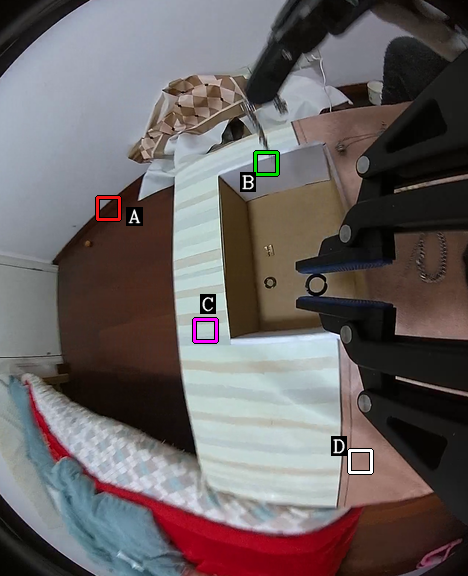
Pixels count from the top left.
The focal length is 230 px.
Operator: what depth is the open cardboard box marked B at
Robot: roughly 0.209 m
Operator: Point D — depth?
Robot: roughly 0.178 m
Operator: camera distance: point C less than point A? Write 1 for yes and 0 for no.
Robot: 1
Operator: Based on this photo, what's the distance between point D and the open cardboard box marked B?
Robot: roughly 0.364 m
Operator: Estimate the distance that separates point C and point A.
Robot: roughly 1.329 m
